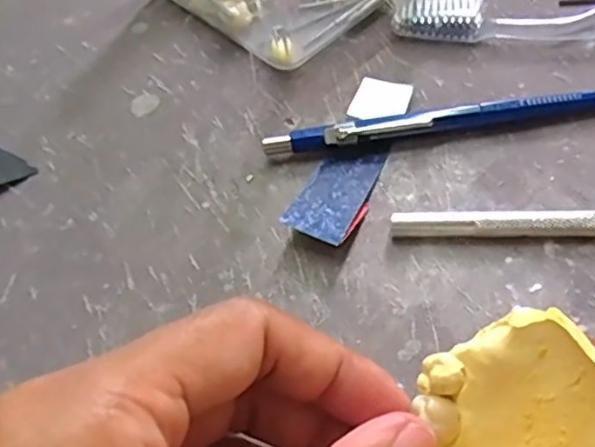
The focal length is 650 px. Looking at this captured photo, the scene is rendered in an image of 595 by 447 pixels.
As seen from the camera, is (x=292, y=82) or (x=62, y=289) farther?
(x=292, y=82)

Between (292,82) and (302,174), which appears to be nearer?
(302,174)

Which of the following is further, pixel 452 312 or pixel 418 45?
pixel 418 45

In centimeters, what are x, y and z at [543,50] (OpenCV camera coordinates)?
(9.7, -6.8, 24.7)

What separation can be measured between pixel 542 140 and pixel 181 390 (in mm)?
161

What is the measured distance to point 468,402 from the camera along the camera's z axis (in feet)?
0.469

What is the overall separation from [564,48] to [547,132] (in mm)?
45

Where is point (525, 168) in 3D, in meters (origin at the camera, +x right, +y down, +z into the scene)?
(0.079, -0.019, 0.217)

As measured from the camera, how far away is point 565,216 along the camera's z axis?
195 millimetres

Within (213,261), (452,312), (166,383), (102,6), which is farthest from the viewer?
(102,6)

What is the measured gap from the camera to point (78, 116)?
25.9cm

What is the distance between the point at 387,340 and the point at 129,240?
3.60 inches

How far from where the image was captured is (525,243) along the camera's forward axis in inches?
7.90

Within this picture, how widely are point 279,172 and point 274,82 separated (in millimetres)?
44

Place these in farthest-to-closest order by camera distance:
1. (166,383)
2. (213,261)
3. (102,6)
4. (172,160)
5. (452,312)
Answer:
(102,6), (172,160), (213,261), (452,312), (166,383)

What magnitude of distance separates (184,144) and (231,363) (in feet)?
0.430

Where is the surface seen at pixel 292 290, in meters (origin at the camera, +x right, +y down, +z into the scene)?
(-0.001, 0.021, 0.204)

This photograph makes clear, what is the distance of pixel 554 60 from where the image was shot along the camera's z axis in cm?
24.4

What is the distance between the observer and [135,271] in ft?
0.710

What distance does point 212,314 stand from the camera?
13.2cm

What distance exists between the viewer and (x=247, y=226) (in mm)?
220

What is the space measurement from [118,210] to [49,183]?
2.9 cm

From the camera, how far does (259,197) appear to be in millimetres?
226
